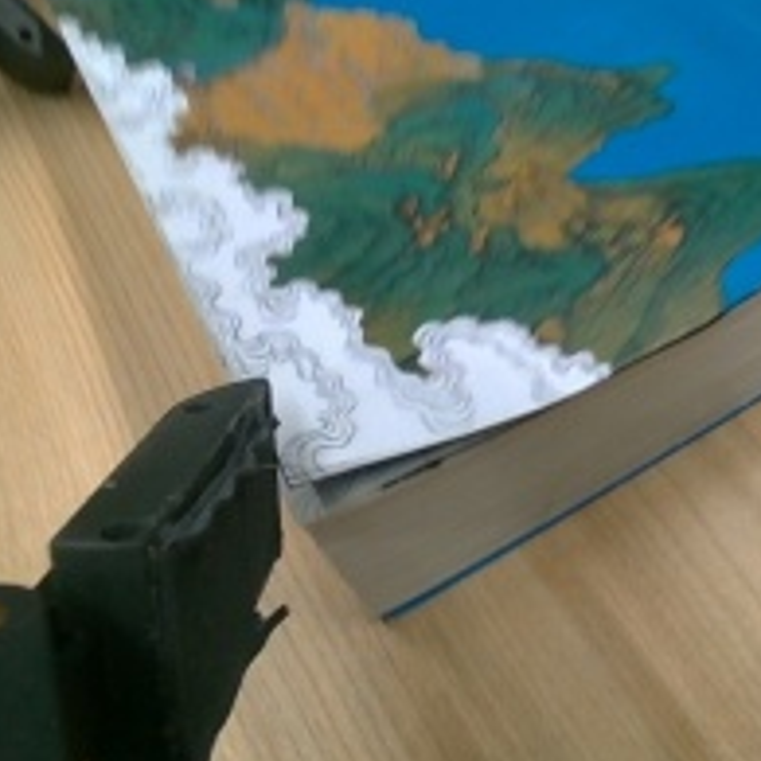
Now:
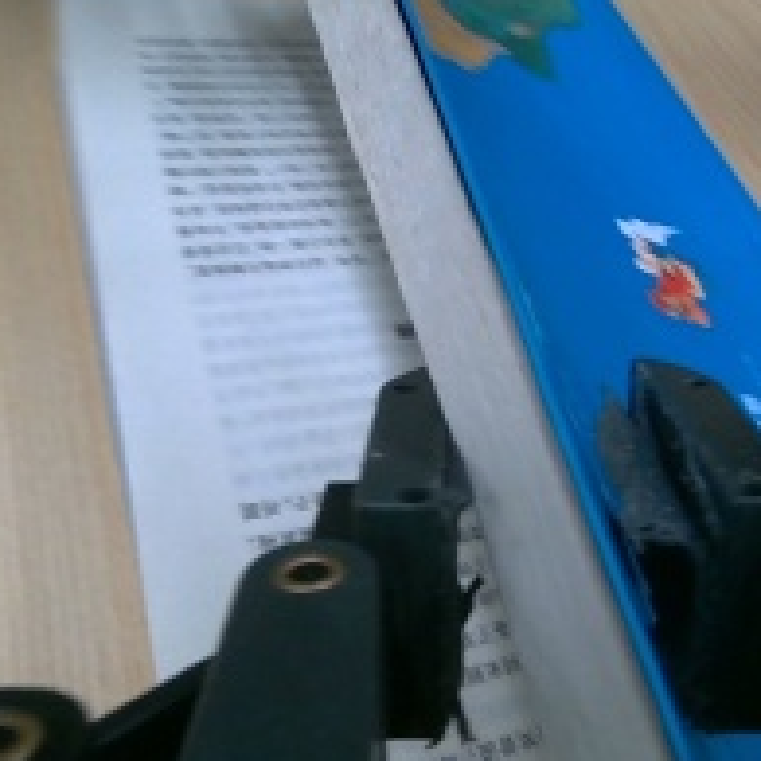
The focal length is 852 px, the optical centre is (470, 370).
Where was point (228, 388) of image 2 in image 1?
hidden
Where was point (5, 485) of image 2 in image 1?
[89, 275]
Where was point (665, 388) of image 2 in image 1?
on the gripper
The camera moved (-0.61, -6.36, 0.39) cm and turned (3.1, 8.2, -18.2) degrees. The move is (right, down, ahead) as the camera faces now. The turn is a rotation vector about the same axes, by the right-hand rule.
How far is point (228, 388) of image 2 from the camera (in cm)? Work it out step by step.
In image 1: hidden, so can't triangulate
Depth by eye ≈ 19.5 cm
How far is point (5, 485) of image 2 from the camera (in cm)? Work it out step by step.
In image 1: (89, 275)
Lens distortion: small
With the camera's turn undone = (89, 275) rotated by (-3.1, -8.2, 18.2) degrees = (-16, 174)
Shift in y = 174 - 485 = -311 px
Pixels from centre = 174 - 370 = -196 px
Depth = (focal length × move down - pixels from centre × move ahead) / shift = (852 × (-6.36) - (-196) × 0.39) / (-311) = (-5418.72 - (-76.44)) / (-311) = -5342.28 / (-311) = 17.2 cm
